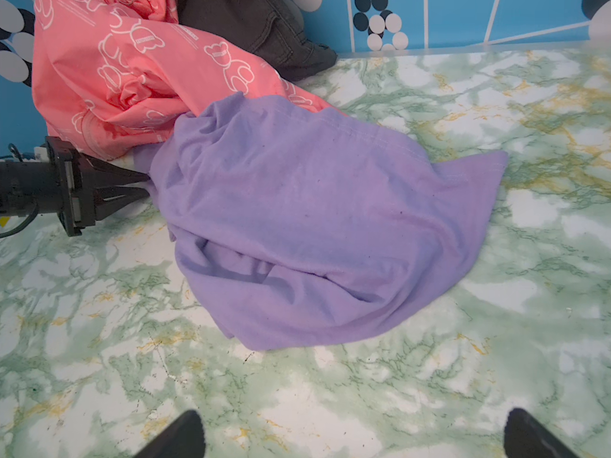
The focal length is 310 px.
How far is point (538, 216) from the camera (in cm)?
29.5
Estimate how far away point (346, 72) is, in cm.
45.7
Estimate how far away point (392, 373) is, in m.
0.267
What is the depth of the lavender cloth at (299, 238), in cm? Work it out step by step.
Physical size ≈ 26.4 cm
Endpoints: (272, 348), (332, 109)
Size in the image = √((332 − 272)² + (348 − 109)²) = 246 px
Depth = focal length × physical size ÷ size in the image = 310 × 26.4 ÷ 246 = 33.3 cm
